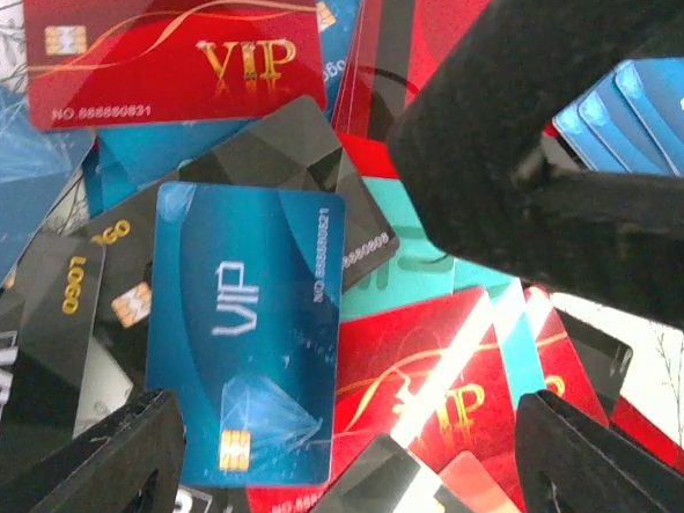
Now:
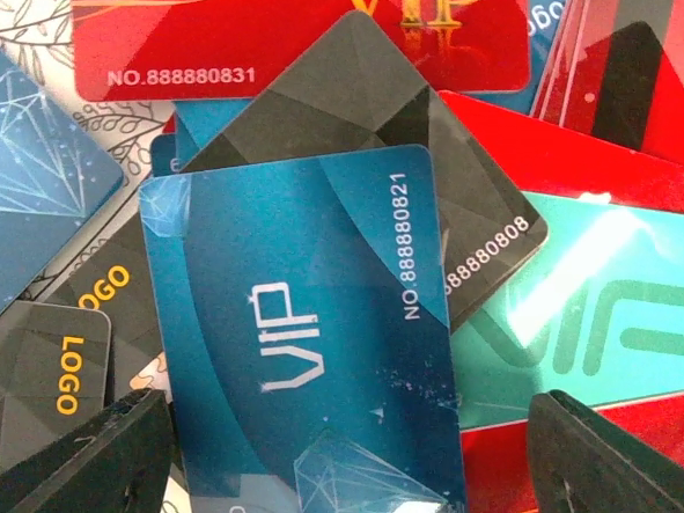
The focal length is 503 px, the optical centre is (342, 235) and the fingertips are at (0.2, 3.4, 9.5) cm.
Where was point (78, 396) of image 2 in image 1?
[78, 299]
